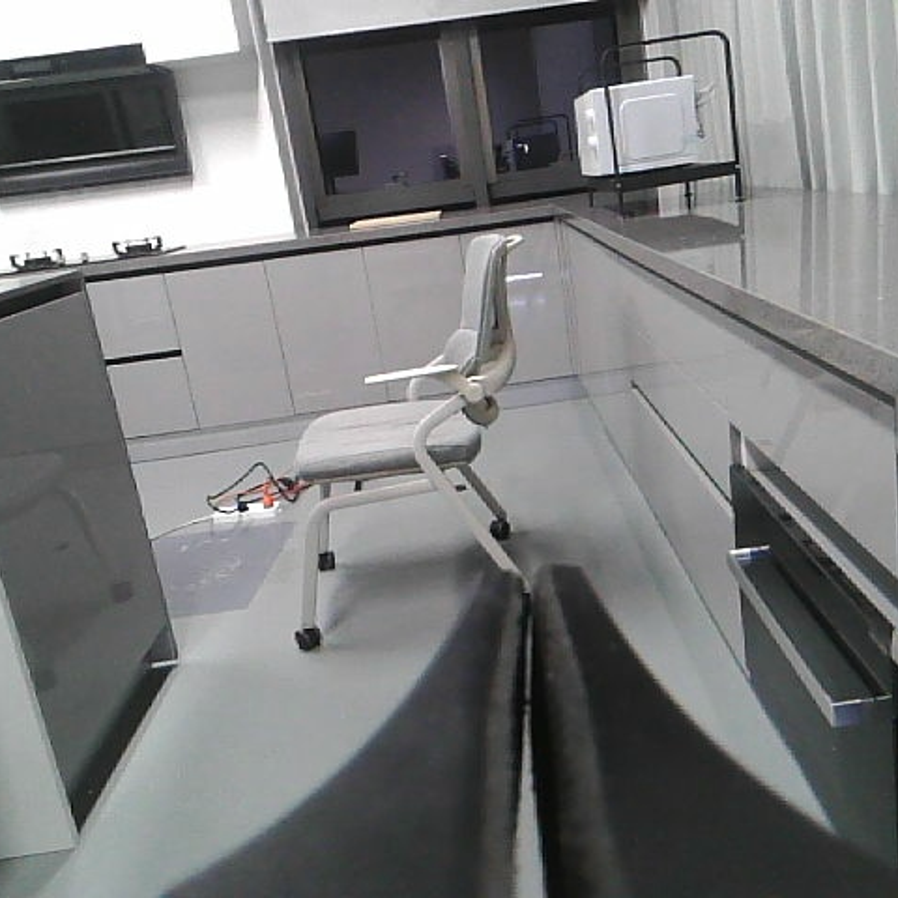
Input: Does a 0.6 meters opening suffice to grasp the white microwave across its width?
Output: Yep
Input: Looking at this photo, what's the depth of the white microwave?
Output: About 2.70 meters
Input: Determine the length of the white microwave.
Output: About 0.38 meters
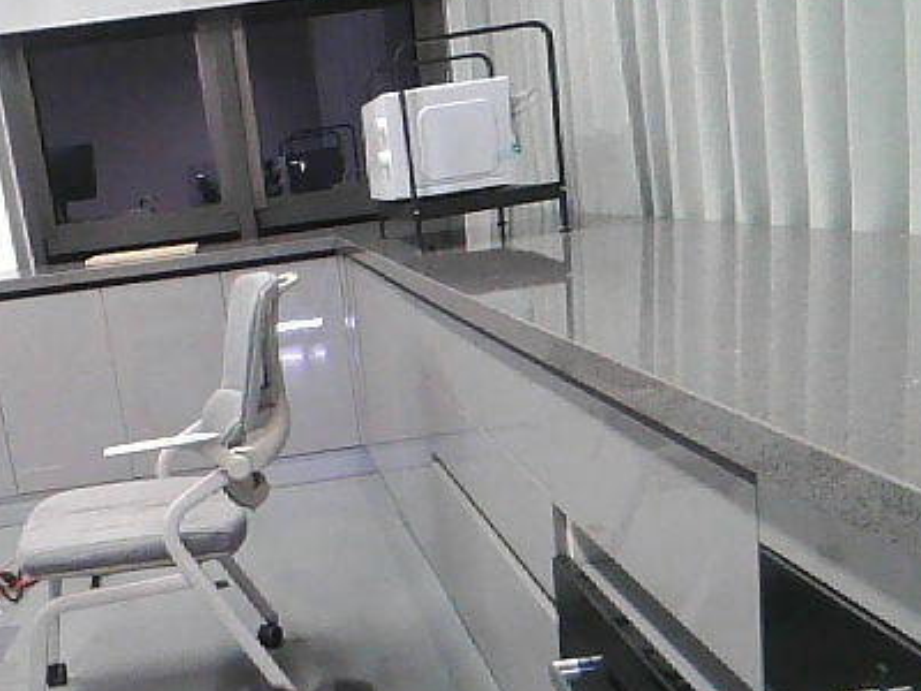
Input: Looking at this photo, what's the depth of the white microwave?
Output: About 2.72 meters
